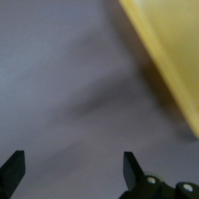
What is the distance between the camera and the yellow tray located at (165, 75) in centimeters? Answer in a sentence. The camera depth at the yellow tray located at (165, 75) is 20.5cm.
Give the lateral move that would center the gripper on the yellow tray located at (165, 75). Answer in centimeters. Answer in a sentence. The lateral shift required before the jaws line up with the yellow tray located at (165, 75) is 10.6cm to the right.
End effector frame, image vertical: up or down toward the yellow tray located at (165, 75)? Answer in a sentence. In this camera frame, the fingers aim at the yellow tray located at (165, 75) once they move up.
